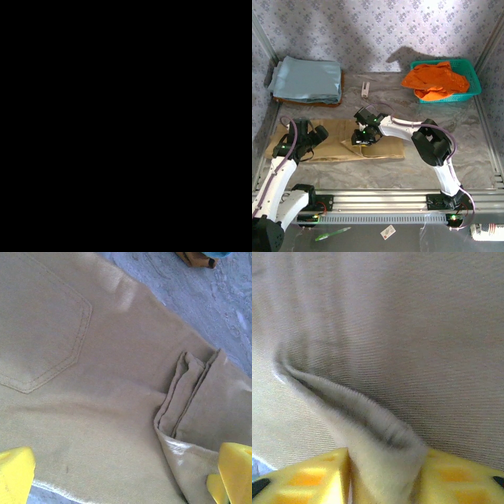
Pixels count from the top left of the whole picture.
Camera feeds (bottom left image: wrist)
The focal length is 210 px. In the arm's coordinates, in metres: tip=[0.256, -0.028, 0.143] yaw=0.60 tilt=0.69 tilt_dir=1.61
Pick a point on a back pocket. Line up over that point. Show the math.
Back pocket: pixel (24, 330)
Going straight down, the gripper lands at: (75, 428)
Error right in the image ≈ -0.050 m
Error up in the image ≈ 0.093 m
Image right, in the arm's axes = (cos(yaw), sin(yaw)) = (cos(0.60), sin(0.60)) = (0.825, 0.565)
Image up, in the arm's axes = (-sin(yaw), cos(yaw)) = (-0.565, 0.825)
Move = error right × image right + error up × image up = -0.050 × (0.825, 0.565) + 0.093 × (-0.565, 0.825) = (-0.094, 0.048) m
Goal = tip + move = (0.256, -0.028) + (-0.094, 0.048) = (0.162, 0.020) m
Length of the move = √((-0.094)² + 0.048²) = 0.106 m
Already lined up (within 0.02 m)? 0.106 ≥ 0.02, so no
